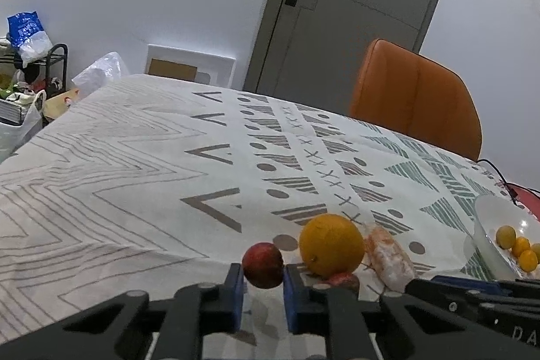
<question>Would a block dropped immediately to the image-left of the small dark red fruit at column 262, row 265 crowd the space between the small dark red fruit at column 262, row 265 and the peeled citrus segment?</question>
<answer>No</answer>
<question>Horizontally speaking, is the small dark red fruit at column 262, row 265 between the peeled citrus segment and the left edge of the image?</question>
<answer>Yes</answer>
